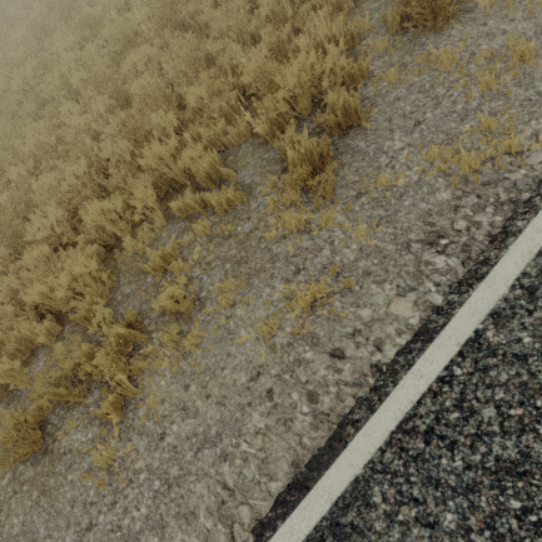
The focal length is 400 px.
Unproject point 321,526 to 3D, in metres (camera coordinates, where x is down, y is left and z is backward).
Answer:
(1.70, -0.33, -2.53)

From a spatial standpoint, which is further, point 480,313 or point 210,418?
point 210,418

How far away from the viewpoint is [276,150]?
5046 millimetres

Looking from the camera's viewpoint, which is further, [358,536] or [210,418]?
[210,418]

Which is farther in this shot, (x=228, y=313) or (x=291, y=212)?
(x=291, y=212)

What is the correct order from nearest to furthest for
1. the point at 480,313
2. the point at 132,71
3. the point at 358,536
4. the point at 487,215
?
the point at 358,536
the point at 480,313
the point at 487,215
the point at 132,71

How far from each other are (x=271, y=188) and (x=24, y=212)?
13.5 feet

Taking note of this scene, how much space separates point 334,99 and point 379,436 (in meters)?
3.54

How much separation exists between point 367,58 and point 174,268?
3.51 metres

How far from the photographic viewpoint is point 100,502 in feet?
10.6

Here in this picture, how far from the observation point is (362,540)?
241 centimetres

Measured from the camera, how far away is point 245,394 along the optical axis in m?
3.40

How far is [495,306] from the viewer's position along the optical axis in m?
3.02

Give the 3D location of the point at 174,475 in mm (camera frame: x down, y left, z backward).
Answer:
(1754, 828, -3186)

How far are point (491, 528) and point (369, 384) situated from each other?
1126mm

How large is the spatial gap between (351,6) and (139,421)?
20.5ft

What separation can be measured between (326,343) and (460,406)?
1104 millimetres

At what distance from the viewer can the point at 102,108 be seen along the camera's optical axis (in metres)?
7.00

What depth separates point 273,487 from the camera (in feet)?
9.41

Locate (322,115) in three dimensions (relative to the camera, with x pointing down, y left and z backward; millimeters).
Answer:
(-1621, -515, -4587)

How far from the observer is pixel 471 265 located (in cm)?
336

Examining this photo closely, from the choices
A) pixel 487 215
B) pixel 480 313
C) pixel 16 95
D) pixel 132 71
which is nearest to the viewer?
pixel 480 313

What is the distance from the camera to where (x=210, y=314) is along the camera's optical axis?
4.00 m
